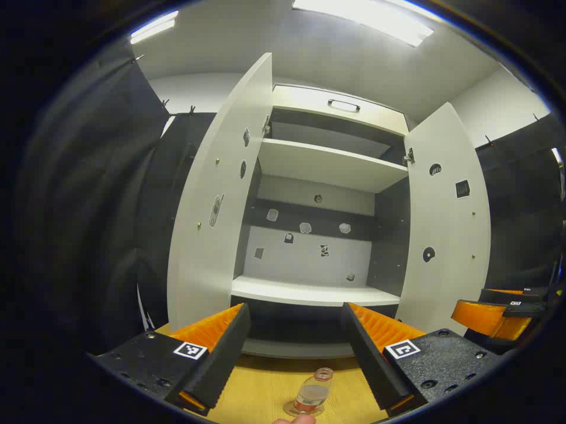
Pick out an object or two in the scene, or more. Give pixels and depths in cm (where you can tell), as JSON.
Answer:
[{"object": "wooden tabletop", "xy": [263, 389]}, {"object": "round coaster", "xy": [295, 412]}, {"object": "cabinet", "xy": [322, 171], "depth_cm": 63.9}]

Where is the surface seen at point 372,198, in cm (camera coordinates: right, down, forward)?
(38.3, -6.6, 74.6)

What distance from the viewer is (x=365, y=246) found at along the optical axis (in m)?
0.70

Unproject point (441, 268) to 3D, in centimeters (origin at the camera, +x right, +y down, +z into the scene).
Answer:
(34.5, 14.3, 28.8)

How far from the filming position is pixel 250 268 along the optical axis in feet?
2.21

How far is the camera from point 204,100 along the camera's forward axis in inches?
43.53

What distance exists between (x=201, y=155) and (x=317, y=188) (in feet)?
1.96

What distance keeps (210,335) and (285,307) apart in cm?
59.5

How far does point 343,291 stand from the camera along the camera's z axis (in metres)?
0.54

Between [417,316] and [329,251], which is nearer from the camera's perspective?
[417,316]

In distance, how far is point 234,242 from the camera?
1.313 feet

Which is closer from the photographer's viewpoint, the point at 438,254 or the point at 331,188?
the point at 438,254

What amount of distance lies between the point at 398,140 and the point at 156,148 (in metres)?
1.25

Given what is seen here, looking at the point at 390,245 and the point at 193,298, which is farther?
the point at 390,245

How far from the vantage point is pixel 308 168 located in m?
0.64

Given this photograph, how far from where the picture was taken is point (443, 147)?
12.56 inches

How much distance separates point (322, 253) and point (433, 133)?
1.985 ft

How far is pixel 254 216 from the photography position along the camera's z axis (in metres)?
0.71
